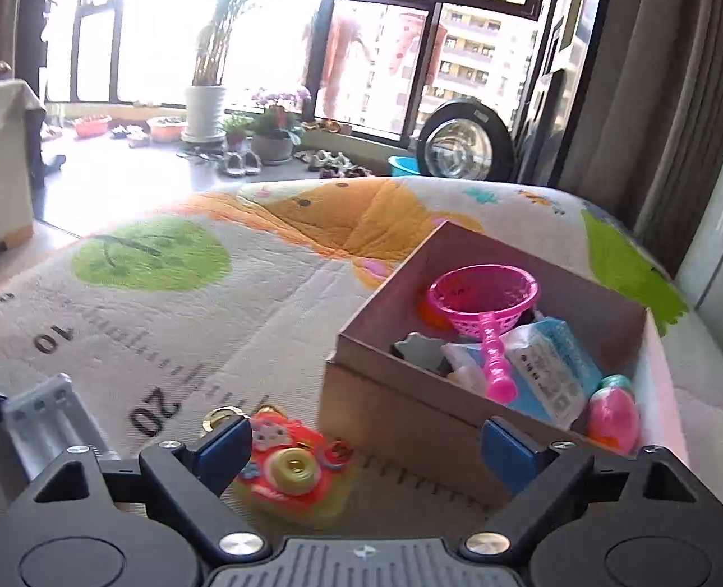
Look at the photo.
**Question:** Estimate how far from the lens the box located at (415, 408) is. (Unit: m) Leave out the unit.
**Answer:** 0.19

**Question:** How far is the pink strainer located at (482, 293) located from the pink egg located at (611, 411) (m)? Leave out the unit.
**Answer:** 0.13

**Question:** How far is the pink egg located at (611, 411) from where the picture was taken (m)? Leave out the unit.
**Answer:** 0.21

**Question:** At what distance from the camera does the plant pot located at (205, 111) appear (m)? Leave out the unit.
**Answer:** 2.41

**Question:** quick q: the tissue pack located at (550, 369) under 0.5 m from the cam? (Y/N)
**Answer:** Y

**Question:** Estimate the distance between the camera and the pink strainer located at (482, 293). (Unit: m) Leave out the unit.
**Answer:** 0.31

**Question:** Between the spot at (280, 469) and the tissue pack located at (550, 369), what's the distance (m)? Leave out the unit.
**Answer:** 0.16

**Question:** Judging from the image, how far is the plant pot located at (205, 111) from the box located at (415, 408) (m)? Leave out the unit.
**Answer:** 2.76

